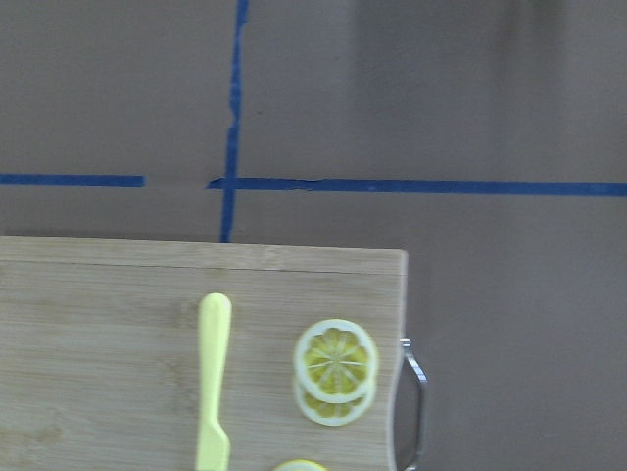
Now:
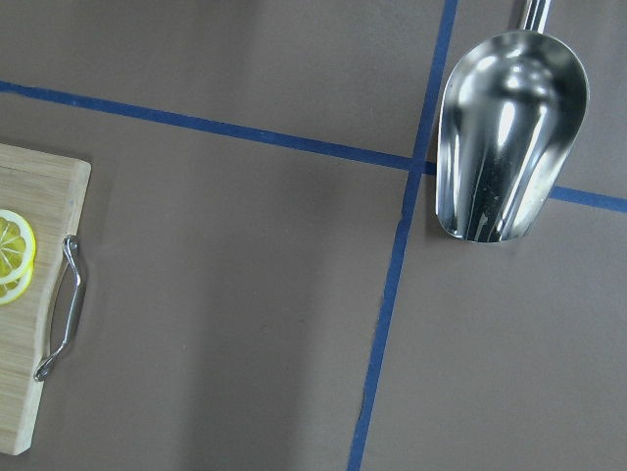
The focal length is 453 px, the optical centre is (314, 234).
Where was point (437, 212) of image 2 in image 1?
out of view
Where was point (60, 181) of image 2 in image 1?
[386, 277]
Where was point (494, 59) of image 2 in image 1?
out of view
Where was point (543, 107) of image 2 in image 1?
out of view
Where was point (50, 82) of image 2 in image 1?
[340, 171]
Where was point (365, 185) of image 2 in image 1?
out of view
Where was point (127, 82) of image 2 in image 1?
[428, 157]
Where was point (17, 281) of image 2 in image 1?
[362, 395]
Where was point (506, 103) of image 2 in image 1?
out of view
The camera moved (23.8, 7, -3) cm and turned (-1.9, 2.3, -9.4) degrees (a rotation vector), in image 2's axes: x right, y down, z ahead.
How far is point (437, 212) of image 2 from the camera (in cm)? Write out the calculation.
In image 1: out of view, so can't triangulate
Depth by eye ≈ 33.7 cm
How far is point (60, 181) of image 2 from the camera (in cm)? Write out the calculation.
In image 1: (386, 277)
Lens distortion: small
Corrected for the turn = (386, 277) rotated by (1.9, -2.3, 9.4) degrees = (361, 271)
Parallax in x = 361 − 60 = 301 px
Pixels from centre = 361 − 314 = 47 px
Depth = (focal length × move right − pixels from centre × move ahead) ÷ parallax = (453 × 23.8 − 47 × (-3)) ÷ 301 = (10781.4 − (-141)) ÷ 301 = 10922.4 ÷ 301 = 36.3 cm
